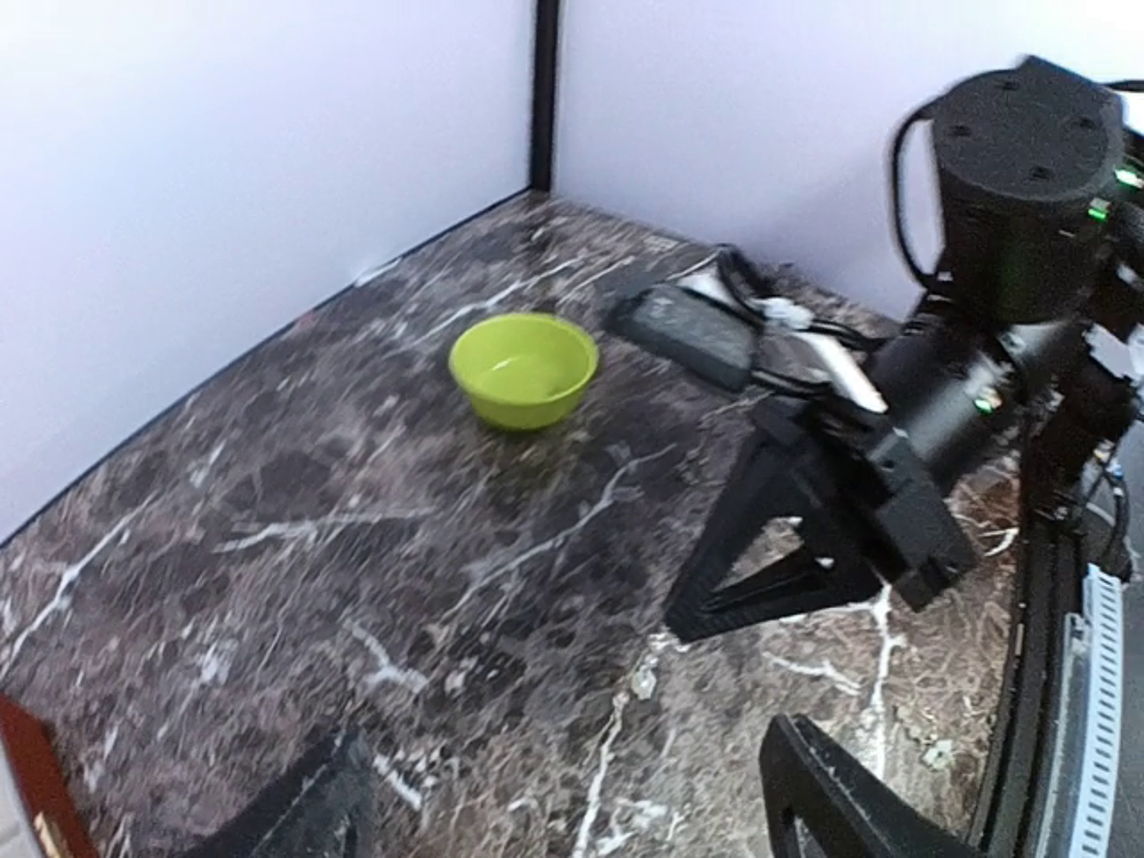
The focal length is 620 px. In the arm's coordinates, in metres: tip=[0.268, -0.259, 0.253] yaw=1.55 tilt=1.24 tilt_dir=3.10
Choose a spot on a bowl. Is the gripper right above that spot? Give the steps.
Bowl: pixel (522, 367)
Spot straight below the gripper: below the picture
Gap right in the picture: about -0.026 m
Gap up in the picture: about 0.391 m
Picture right, in the arm's axes = (cos(yaw), sin(yaw)) = (cos(1.55), sin(1.55)) = (0.021, 1.000)
Picture up, in the arm's axes = (-sin(yaw), cos(yaw)) = (-1.000, 0.021)
Move = gap right * picture right + gap up * picture up = -0.026 * (0.021, 1.000) + 0.391 * (-1.000, 0.021) = (-0.392, -0.018) m
New position = tip + move = (0.268, -0.259) + (-0.392, -0.018) = (-0.124, -0.277) m
Length of the move = sqrt((-0.392)^2 + (-0.018)^2) = 0.392 m
Lined up (within 0.02 m)? 0.392 >= 0.02, so no
